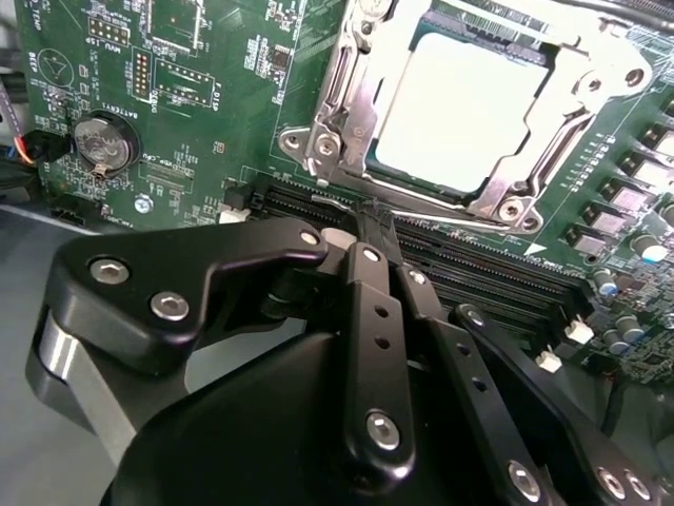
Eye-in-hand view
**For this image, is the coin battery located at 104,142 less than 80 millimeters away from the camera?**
No

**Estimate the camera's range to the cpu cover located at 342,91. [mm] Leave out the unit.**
130

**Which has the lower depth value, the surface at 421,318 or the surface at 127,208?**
surface at 421,318

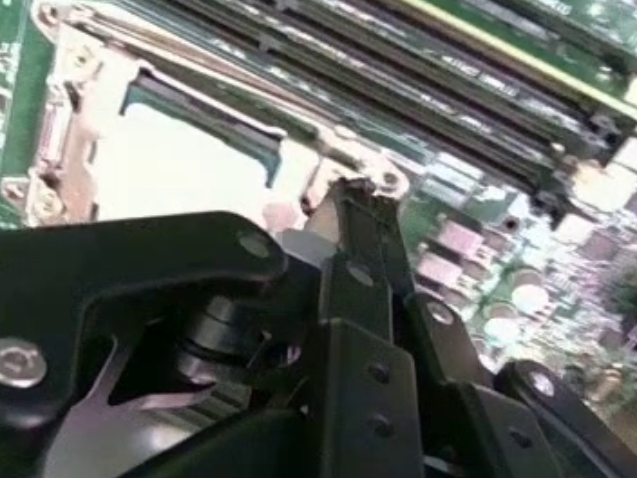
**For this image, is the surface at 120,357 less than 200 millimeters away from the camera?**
Yes

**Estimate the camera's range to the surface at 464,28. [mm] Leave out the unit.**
157

